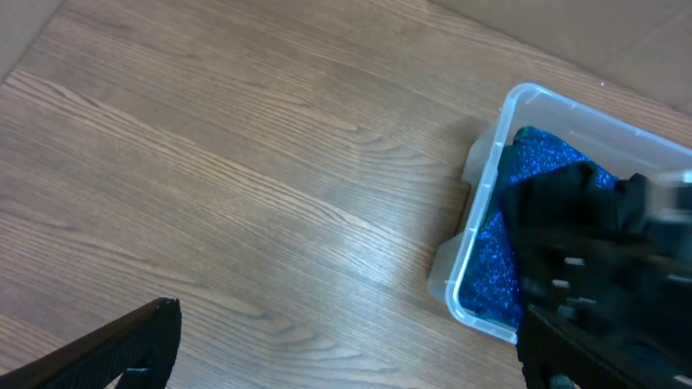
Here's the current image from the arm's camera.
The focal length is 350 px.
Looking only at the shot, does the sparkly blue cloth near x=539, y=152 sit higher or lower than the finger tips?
higher
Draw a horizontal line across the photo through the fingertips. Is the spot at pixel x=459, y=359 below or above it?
below
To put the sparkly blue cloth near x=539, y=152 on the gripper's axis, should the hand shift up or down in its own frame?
down
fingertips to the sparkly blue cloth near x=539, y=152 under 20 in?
yes
